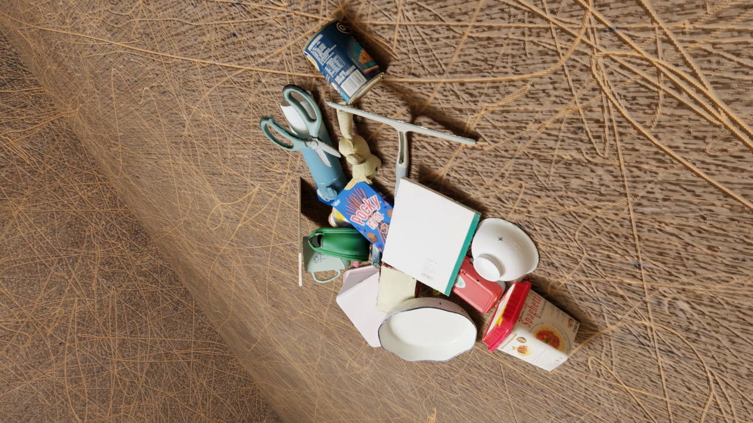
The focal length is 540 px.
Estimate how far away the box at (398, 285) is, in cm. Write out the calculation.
Edge pixels: (386, 264), (386, 312)
Actual size across the view ≈ 10.2 cm
Apparent size = 312 − 264 = 48 px
Depth = focal length × actual size ÷ apparent size = 540 × 10.2 ÷ 48 = 114.8 cm
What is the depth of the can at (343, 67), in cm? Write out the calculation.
Edge pixels: (318, 30), (369, 90)
Actual size across the view ≈ 12.2 cm
Apparent size = √((369 − 318)² + (90 − 30)²) = 79 px
Depth = focal length × actual size ÷ apparent size = 540 × 12.2 ÷ 79 = 83.4 cm
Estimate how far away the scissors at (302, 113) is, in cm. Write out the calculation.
Edge pixels: (263, 117), (331, 166)
Actual size across the view ≈ 15.3 cm
Apparent size = √((331 − 263)² + (166 − 117)²) = 84 px
Depth = focal length × actual size ÷ apparent size = 540 × 15.3 ÷ 84 = 98.4 cm
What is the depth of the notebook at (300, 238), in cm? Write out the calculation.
Edge pixels: (299, 177), (300, 286)
Actual size across the view ≈ 25.4 cm
Apparent size = √((300 − 299)² + (286 − 177)²) = 109 px
Depth = focal length × actual size ÷ apparent size = 540 × 25.4 ÷ 109 = 125.8 cm
